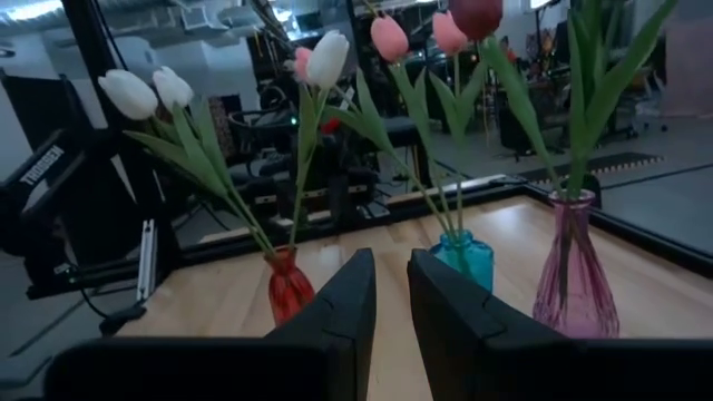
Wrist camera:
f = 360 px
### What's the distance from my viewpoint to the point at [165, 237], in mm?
691 millimetres

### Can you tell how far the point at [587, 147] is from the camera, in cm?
25.7 centimetres

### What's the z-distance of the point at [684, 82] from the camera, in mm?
4002 millimetres

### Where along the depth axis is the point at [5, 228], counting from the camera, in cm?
66.1 centimetres

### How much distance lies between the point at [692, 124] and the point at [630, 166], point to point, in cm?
167.8 centimetres

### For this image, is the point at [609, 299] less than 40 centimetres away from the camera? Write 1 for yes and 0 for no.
1

